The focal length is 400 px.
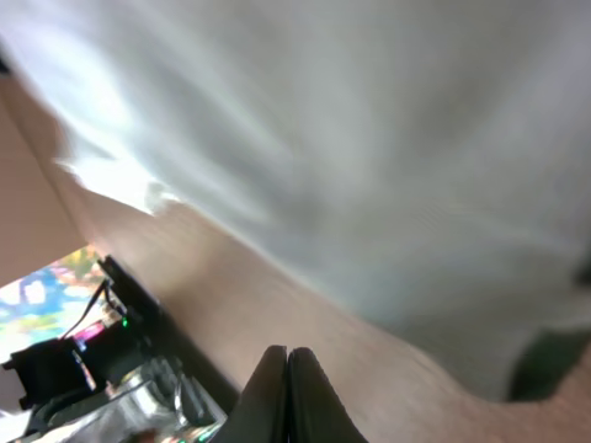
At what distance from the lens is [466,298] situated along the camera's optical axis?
82mm

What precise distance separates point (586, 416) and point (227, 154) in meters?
0.10

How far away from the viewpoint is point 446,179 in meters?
0.07

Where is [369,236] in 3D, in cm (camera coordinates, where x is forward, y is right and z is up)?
(8.9, 1.6, -0.3)

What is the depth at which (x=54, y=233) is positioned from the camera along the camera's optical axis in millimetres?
880

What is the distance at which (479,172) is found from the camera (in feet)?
0.23

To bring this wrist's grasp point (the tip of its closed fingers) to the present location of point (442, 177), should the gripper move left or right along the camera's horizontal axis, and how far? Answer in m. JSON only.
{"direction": "right", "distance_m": 0.029}

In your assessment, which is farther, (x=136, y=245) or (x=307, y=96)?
(x=136, y=245)

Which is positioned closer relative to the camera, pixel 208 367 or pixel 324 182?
pixel 324 182

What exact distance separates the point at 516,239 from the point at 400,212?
0.02m

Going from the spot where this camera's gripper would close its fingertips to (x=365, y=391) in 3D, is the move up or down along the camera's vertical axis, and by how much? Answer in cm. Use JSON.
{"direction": "down", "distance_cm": 2.8}

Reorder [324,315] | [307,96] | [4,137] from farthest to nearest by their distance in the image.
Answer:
[4,137]
[324,315]
[307,96]

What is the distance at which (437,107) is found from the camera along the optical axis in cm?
7.0

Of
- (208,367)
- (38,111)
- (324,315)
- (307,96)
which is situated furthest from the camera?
(38,111)

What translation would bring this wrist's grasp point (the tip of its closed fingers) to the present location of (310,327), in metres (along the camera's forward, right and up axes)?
(0.065, 0.008, -0.008)

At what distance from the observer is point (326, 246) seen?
0.10m

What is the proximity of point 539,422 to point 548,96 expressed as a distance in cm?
7.0

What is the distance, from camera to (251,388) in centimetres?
7.1

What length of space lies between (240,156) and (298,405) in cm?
6.4

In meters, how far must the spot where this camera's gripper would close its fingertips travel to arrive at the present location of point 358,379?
0.06

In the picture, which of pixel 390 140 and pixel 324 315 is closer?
pixel 390 140

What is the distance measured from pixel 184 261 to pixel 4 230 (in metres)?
0.74

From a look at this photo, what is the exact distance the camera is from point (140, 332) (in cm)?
47.5

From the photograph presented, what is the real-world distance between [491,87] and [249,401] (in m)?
0.06

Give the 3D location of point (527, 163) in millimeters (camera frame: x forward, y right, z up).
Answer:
(63, 37, 9)

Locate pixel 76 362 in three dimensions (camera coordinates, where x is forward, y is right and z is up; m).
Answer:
(0.442, -0.246, -0.159)

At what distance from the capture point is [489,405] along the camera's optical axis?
0.10 meters
